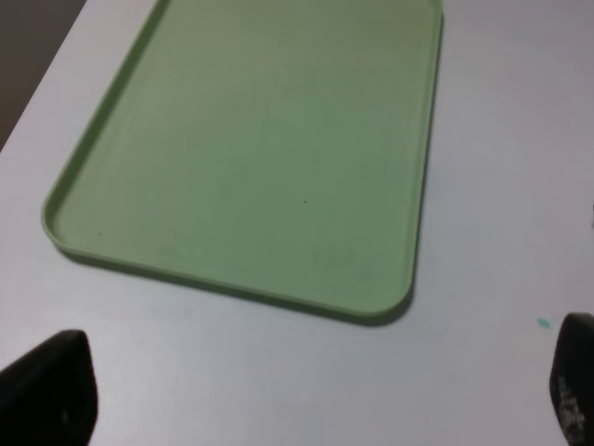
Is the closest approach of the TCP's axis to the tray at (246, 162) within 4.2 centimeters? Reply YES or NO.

NO

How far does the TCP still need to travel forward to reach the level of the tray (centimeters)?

32.3 centimeters

